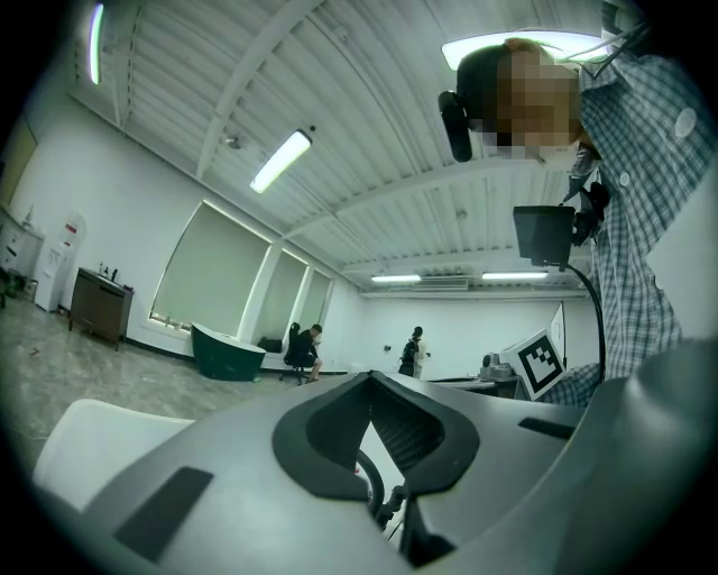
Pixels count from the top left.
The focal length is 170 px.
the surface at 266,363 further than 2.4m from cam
yep

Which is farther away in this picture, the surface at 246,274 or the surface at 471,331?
the surface at 471,331

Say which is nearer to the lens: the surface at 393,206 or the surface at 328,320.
the surface at 393,206

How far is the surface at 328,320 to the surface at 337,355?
~1.12m

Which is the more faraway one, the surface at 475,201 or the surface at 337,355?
the surface at 337,355

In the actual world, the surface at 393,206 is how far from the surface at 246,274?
~3.11m

